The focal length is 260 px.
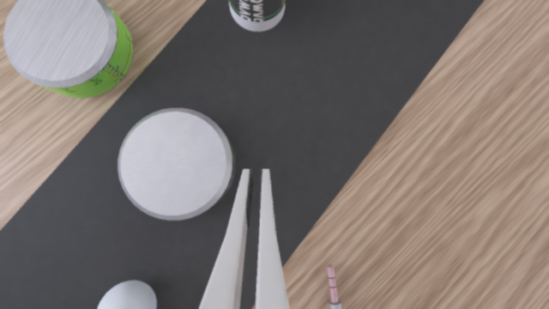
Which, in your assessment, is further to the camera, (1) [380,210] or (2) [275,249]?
(1) [380,210]

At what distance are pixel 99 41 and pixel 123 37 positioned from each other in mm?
20

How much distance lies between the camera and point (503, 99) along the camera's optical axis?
0.252 metres

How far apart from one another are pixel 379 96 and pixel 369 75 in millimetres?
21

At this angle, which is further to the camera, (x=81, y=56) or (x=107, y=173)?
(x=107, y=173)

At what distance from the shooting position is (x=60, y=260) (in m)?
0.218

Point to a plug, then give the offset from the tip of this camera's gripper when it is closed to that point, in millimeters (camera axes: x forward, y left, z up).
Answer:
(333,289), offset (58, -60, -100)

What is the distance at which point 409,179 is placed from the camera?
241 mm

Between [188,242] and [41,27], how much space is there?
0.663 feet

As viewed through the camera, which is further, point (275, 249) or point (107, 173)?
point (107, 173)

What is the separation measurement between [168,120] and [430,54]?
24.2 centimetres

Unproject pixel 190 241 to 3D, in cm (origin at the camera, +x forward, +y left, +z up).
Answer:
(22.4, 7.2, -7.4)

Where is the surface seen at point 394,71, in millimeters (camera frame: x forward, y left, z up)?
(246, -112, 77)

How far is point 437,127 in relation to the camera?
0.246m

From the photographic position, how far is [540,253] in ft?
0.789

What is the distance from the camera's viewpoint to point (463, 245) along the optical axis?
0.238 m

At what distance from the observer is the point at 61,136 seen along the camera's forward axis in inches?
9.01

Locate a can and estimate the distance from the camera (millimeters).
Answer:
(176, 164), 195 millimeters

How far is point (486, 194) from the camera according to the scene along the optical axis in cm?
24.3
